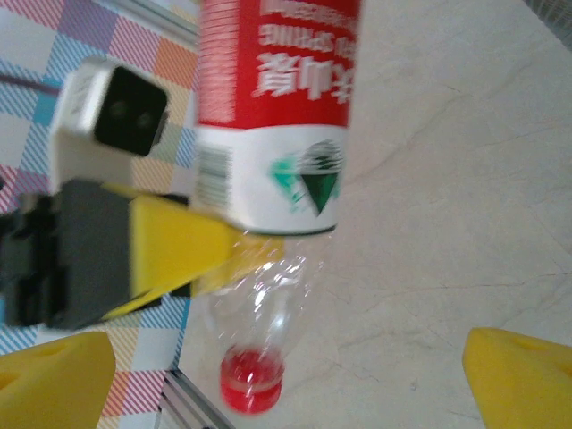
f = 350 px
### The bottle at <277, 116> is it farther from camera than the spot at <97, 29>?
No

